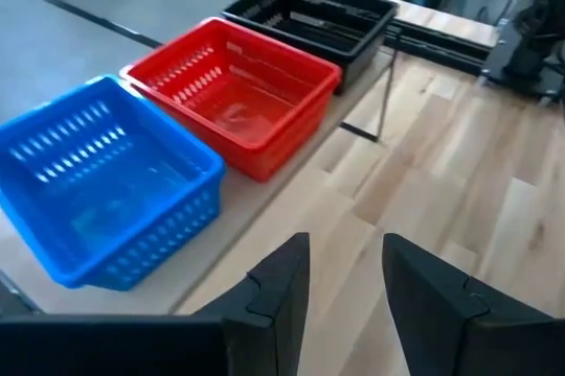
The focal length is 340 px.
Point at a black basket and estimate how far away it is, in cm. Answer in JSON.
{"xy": [336, 29], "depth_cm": 41.4}
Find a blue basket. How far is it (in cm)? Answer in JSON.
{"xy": [104, 177], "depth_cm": 29.4}
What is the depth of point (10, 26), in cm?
236.5
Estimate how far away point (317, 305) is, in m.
0.38
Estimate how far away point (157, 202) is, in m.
0.28
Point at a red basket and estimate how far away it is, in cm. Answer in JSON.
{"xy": [241, 87], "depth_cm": 36.7}
